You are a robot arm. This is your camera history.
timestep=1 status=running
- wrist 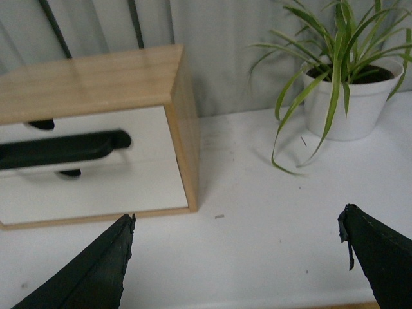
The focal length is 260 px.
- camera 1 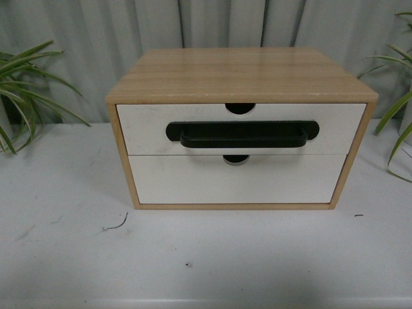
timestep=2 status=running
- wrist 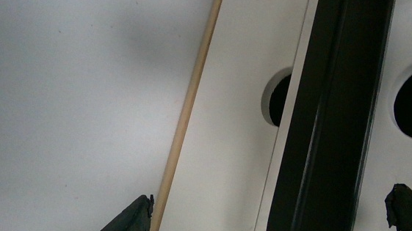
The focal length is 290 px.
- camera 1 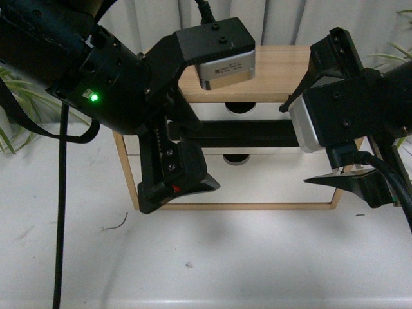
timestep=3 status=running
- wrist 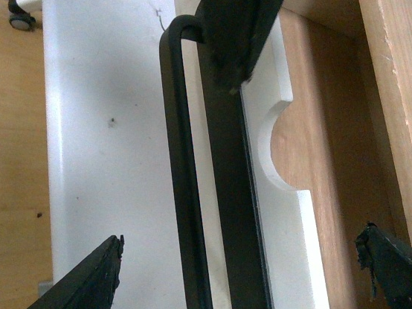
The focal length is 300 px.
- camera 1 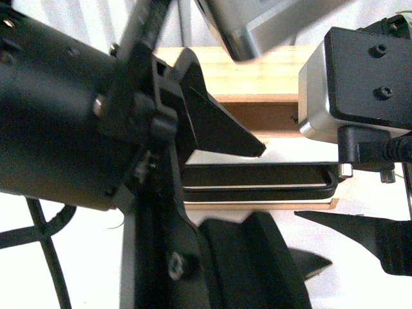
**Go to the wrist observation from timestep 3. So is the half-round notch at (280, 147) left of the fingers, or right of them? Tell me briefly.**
Looks like right.

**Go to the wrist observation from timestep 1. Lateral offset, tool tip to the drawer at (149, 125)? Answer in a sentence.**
That's 8.0 cm left.

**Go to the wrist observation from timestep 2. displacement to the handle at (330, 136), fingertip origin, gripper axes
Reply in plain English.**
3.2 cm right, 0.6 cm up and 3.0 cm forward to reach the handle at (330, 136).

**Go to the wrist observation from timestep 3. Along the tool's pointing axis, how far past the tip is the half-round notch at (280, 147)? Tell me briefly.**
12.9 cm in the pointing direction.

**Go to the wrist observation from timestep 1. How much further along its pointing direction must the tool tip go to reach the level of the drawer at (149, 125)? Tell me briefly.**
Roughly 22.0 cm.

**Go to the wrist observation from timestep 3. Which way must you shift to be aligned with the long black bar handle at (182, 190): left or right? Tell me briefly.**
Going by the photo, left.

